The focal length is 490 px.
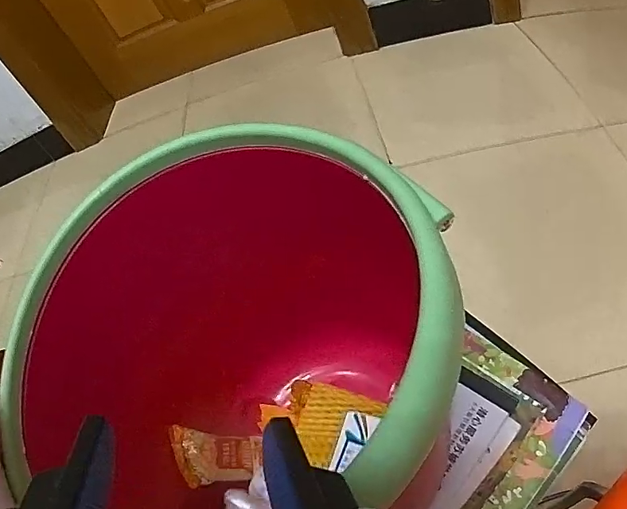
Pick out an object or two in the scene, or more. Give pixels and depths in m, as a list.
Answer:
- yellow packet [331,415]: 0.379 m
- orange wrapper [217,455]: 0.358 m
- bin [232,286]: 0.353 m

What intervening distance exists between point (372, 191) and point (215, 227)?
124mm

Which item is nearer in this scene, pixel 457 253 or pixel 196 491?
pixel 196 491

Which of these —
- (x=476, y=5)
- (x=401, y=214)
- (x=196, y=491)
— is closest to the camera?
(x=401, y=214)

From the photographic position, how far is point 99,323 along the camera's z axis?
30.0cm

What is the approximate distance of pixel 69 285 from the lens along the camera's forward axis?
27.9 cm

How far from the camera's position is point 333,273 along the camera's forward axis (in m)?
0.34

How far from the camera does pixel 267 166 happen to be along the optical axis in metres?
0.28

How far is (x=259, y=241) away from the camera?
1.072 ft

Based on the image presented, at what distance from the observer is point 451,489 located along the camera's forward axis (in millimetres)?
353

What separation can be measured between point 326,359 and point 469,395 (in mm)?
130

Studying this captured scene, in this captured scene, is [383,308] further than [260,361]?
No

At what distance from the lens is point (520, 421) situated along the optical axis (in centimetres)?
36.8

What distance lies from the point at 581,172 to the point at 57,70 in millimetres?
1396

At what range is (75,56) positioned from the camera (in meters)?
1.35

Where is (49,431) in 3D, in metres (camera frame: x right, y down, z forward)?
(-0.151, 0.103, 0.241)

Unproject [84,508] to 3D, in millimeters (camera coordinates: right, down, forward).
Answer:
(-40, 47, 74)

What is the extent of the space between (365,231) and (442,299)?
0.12 metres
